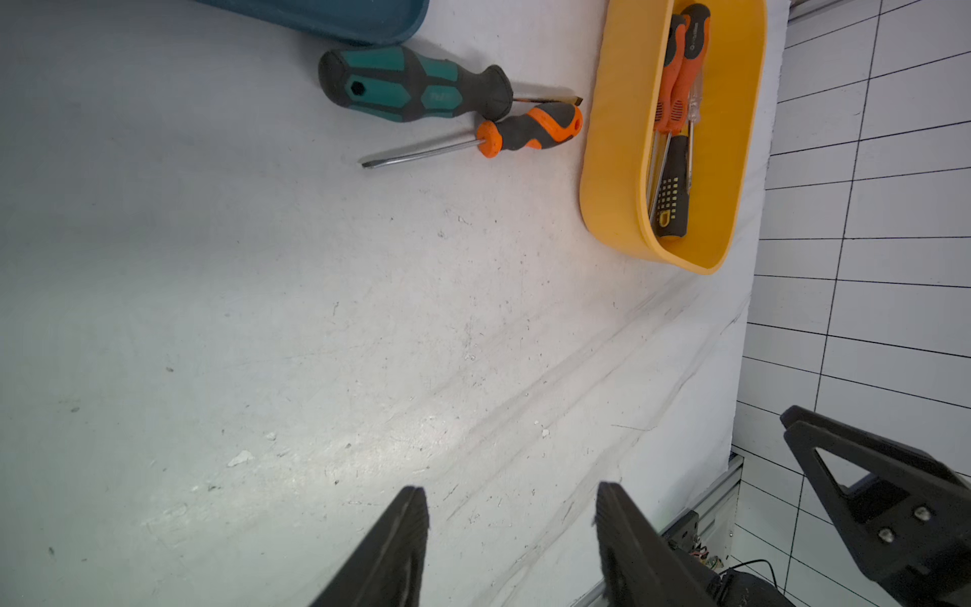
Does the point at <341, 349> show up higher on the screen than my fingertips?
Yes.

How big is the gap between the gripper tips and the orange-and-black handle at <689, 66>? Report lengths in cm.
It's 36.4 centimetres.

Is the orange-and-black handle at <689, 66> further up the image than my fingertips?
Yes.

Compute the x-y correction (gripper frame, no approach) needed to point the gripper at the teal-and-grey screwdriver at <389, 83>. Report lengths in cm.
Aligning the claw with the teal-and-grey screwdriver at <389, 83> in gripper coordinates takes 5.0 centimetres to the left and 10.2 centimetres up.

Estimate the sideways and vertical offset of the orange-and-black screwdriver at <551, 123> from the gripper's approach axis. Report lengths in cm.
The gripper should go 3.2 centimetres to the right and 8.7 centimetres up.

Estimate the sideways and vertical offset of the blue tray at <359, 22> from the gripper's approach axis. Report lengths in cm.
The alignment correction needed for the blue tray at <359, 22> in the gripper's own frame is 6.9 centimetres to the left and 12.8 centimetres up.

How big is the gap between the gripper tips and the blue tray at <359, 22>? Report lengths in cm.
It's 20.3 centimetres.

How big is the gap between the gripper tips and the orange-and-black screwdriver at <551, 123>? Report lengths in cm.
It's 20.5 centimetres.

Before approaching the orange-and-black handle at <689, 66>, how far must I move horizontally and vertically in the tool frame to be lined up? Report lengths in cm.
To center the orange-and-black handle at <689, 66> on the tool axis, the gripper moves 16.6 centimetres to the right and 12.8 centimetres up.

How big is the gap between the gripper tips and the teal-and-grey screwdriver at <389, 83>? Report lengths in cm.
It's 16.2 centimetres.

